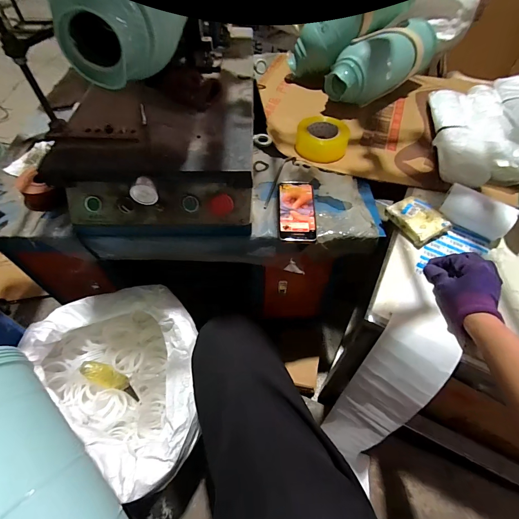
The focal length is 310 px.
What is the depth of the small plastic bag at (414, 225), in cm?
62.0
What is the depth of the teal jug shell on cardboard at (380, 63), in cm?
87.8
